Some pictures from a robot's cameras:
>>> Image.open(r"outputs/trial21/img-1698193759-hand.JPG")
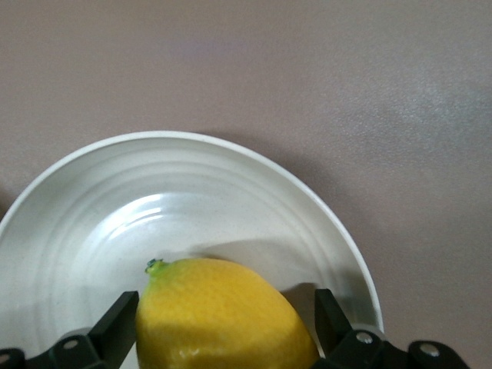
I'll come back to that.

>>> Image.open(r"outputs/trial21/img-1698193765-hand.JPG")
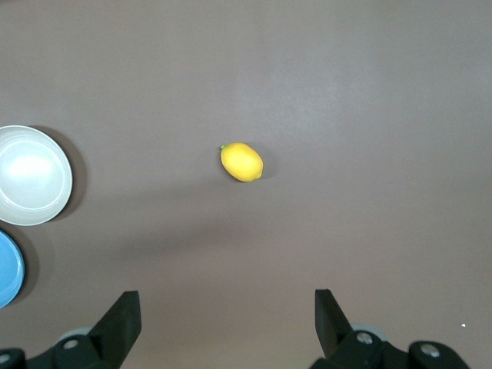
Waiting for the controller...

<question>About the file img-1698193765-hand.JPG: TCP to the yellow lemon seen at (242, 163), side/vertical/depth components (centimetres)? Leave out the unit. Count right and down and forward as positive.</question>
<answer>(+0.5, -5.6, +39.5)</answer>
